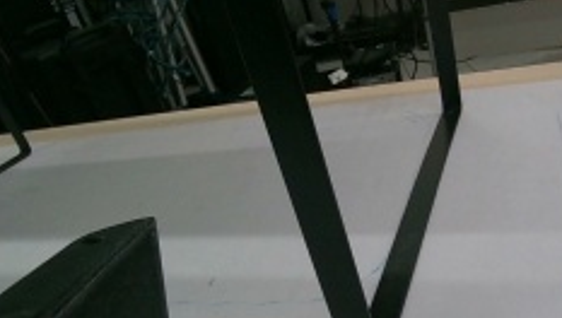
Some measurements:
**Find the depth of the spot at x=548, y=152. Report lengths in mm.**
231 millimetres

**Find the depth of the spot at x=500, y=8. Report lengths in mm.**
1428 millimetres

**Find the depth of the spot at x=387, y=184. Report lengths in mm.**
250 millimetres

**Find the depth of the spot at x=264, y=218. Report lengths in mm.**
258 millimetres

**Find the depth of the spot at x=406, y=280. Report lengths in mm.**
180 millimetres

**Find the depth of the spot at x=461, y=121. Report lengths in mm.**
289 millimetres

